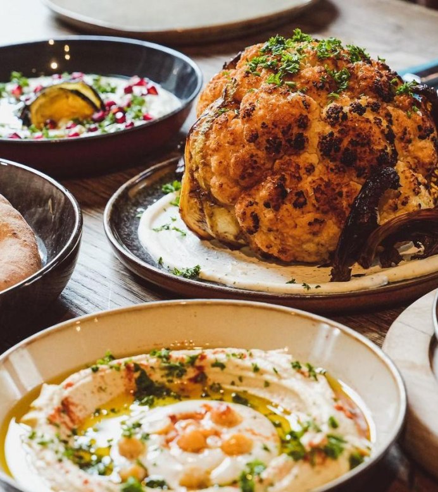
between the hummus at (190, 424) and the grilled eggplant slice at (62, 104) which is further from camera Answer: The grilled eggplant slice
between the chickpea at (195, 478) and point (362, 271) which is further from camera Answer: Point (362, 271)
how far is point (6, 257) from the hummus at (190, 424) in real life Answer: 16 cm
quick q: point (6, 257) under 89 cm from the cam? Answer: Yep
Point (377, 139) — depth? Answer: 61 cm
